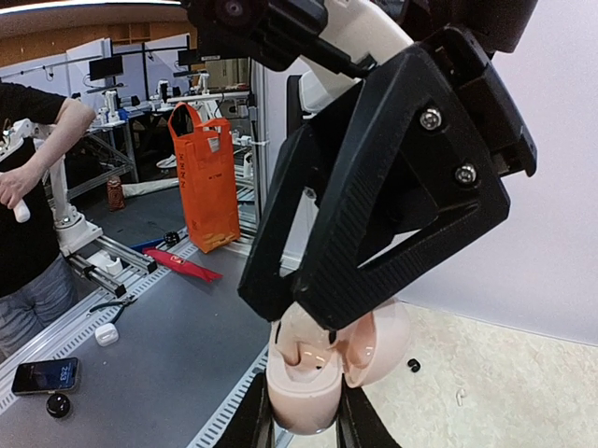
Need to know the nearer one: pixel (412, 390) or the hinged lid at (378, 341).
a. pixel (412, 390) b. the hinged lid at (378, 341)
-> b. the hinged lid at (378, 341)
Need to know the nearer one: pixel (131, 89) or pixel (469, 292).
a. pixel (469, 292) b. pixel (131, 89)
-> a. pixel (469, 292)
Need to know the nearer one: pixel (240, 334) or pixel (149, 142).
a. pixel (149, 142) b. pixel (240, 334)
-> b. pixel (240, 334)
Need to know the nearer one: pixel (395, 206) or pixel (454, 314).
a. pixel (454, 314) b. pixel (395, 206)
-> b. pixel (395, 206)
Find the distance between pixel (240, 334) and the hinged lid at (378, 341).
a. 0.574m b. 0.385m
-> a. 0.574m
How far is pixel (469, 292) from pixel (149, 142)?
a. 3.903m b. 1.396m c. 2.334m d. 6.525m
-> a. 3.903m
Please determine how far apart pixel (131, 89) and pixel (454, 314) are.
a. 2.440m b. 13.382m c. 4.303m d. 7.589m
-> c. 4.303m
